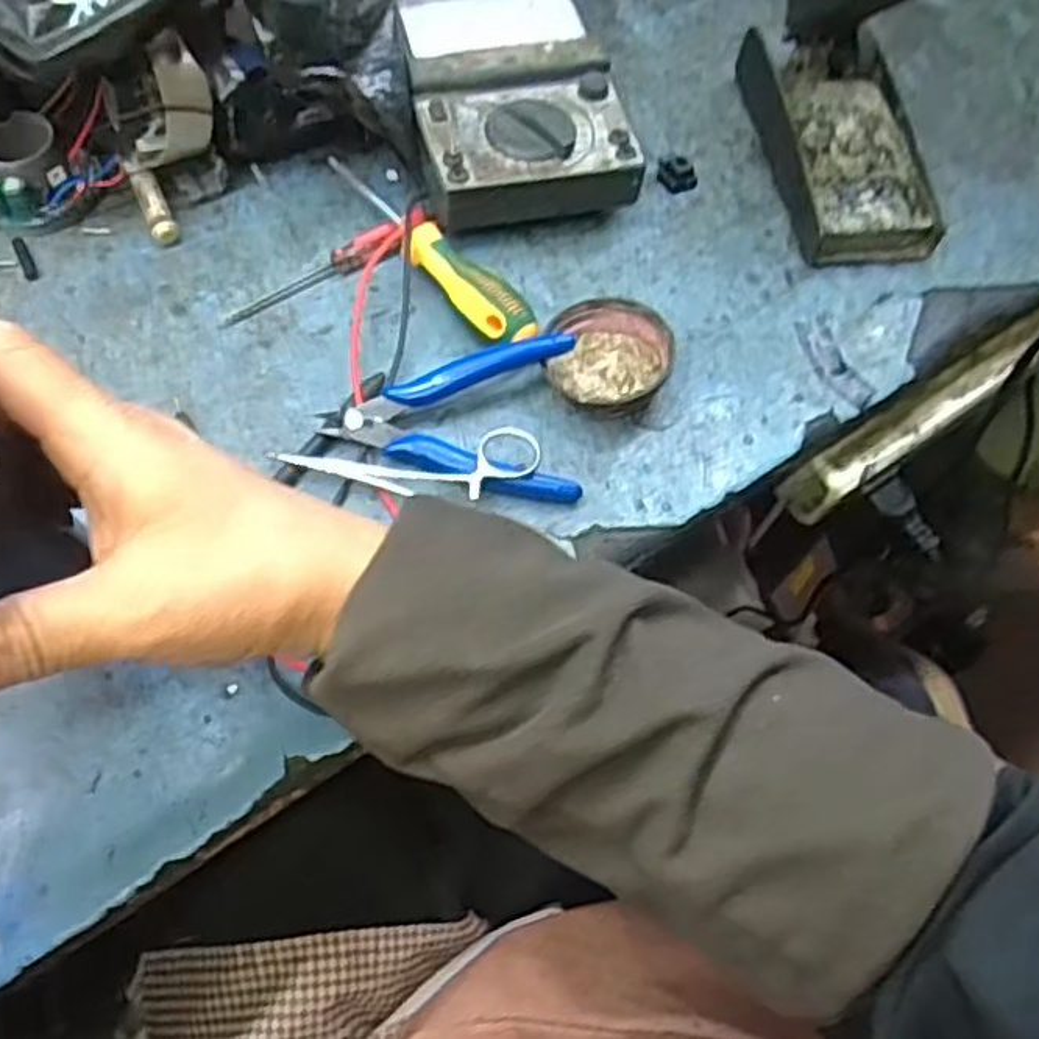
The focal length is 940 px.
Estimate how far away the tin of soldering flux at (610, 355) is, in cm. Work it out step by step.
Opposite edges: (545, 364), (674, 364)
Physical span ≈ 6.3 cm
Span in the image = 674 − 545 = 129 px
Depth = focal length × physical span / span in the image = 940 × 6.3 / 129 = 45.9 cm
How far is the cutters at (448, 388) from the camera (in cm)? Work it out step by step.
Opposite edges: (385, 455), (575, 334)
Physical span ≈ 10.6 cm
Span in the image = √((575 − 385)² + (455 − 334)²) = 225 px
Depth = focal length × physical span / span in the image = 940 × 10.6 / 225 = 44.3 cm
